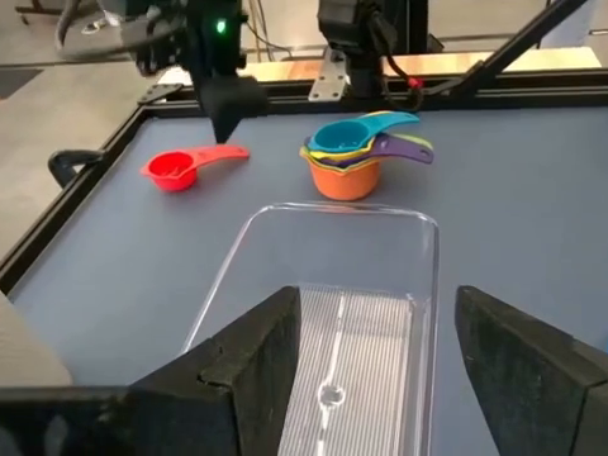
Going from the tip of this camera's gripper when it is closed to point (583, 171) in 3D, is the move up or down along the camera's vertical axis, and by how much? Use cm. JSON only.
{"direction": "up", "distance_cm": 8.5}

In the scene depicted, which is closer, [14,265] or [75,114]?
[14,265]

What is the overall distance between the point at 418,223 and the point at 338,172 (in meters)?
0.101

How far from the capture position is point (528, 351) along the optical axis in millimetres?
68

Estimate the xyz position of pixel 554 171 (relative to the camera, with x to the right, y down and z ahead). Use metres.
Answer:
(0.292, -0.066, 0.452)

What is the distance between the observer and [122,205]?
0.550 meters

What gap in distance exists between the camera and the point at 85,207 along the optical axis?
561 millimetres

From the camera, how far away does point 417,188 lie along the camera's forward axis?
1.548 ft

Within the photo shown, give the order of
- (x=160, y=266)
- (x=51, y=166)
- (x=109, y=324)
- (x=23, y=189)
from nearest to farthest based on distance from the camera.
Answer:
1. (x=109, y=324)
2. (x=160, y=266)
3. (x=51, y=166)
4. (x=23, y=189)

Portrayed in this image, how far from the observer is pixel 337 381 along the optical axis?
329 mm

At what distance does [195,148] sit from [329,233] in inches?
9.42

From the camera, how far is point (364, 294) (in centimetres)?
38.1

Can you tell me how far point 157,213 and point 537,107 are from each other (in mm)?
524

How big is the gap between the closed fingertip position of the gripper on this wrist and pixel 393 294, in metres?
0.278

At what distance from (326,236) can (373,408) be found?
18.8 cm

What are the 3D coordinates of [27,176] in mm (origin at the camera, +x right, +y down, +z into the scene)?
(-1435, -267, 2269)

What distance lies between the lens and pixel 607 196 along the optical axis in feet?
1.351

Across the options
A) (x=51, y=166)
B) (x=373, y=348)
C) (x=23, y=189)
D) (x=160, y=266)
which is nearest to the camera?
(x=373, y=348)

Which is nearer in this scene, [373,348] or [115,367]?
[373,348]

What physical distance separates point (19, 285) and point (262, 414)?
510 mm

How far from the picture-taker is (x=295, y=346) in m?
0.097

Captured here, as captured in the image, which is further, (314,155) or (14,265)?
(14,265)

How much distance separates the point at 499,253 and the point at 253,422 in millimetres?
377

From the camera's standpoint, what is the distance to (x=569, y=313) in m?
0.331

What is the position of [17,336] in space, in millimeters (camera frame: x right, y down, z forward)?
(-205, 78, 311)

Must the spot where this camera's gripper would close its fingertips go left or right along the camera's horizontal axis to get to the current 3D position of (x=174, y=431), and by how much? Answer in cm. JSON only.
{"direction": "left", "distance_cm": 3.4}

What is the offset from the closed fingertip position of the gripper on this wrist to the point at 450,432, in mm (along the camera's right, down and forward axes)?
(86, 129, 179)
